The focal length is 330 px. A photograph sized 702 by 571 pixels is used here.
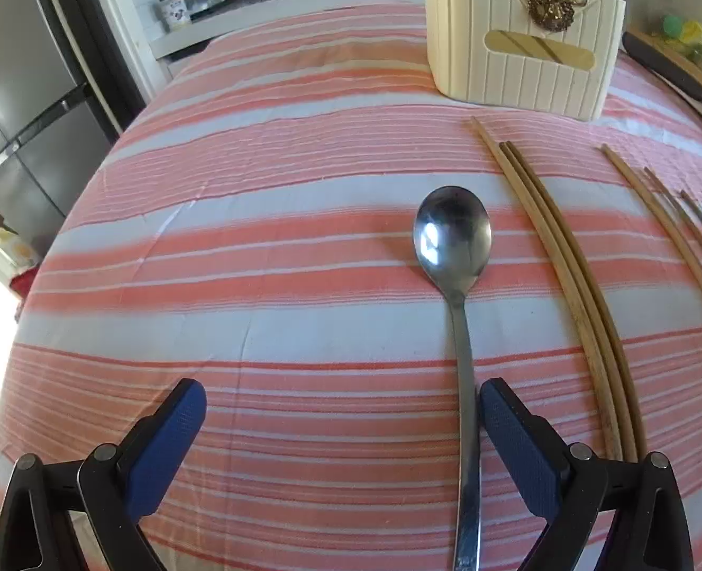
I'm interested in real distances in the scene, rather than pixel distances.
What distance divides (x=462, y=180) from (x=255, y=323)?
131 mm

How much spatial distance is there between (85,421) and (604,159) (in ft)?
1.20

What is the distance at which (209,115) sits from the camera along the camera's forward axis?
253mm

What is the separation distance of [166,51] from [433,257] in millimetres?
770

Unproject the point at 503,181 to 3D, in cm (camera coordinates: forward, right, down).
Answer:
(16.6, 8.7, -5.9)

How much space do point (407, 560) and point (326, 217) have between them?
0.15 metres

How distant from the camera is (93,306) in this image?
151 mm

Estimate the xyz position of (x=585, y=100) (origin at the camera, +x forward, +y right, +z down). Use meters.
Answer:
(0.186, 0.196, -0.153)

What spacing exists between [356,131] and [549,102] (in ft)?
0.54

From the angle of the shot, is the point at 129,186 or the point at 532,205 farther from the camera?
the point at 129,186

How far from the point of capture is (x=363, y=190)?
0.561 feet

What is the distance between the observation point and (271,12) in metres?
0.47

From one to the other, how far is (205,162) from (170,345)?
14.1 centimetres

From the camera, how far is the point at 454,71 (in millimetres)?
203

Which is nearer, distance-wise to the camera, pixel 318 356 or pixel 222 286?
pixel 318 356

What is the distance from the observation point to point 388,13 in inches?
16.91

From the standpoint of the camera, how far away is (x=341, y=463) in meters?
0.10

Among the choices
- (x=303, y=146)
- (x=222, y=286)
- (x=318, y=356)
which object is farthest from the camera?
(x=303, y=146)

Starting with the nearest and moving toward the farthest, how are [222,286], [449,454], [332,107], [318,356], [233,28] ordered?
[449,454] → [318,356] → [222,286] → [332,107] → [233,28]

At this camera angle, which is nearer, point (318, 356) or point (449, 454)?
point (449, 454)

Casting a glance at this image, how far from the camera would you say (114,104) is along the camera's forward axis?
1.704ft

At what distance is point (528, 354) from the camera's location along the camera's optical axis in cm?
11.4

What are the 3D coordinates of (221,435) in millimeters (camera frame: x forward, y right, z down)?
(109, -49, 57)
